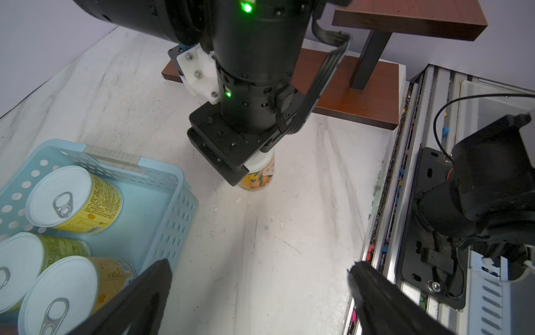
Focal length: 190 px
The left-right offset of the yellow can at pixel <73, 203> with respect to the end effector is 9 in to the left.
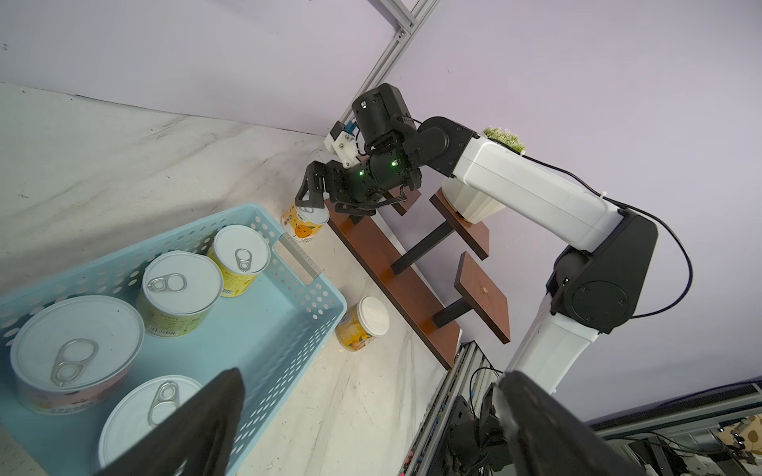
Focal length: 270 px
The left-right offset of the light-blue basket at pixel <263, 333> with respect to the end effector is 6 in to the left.
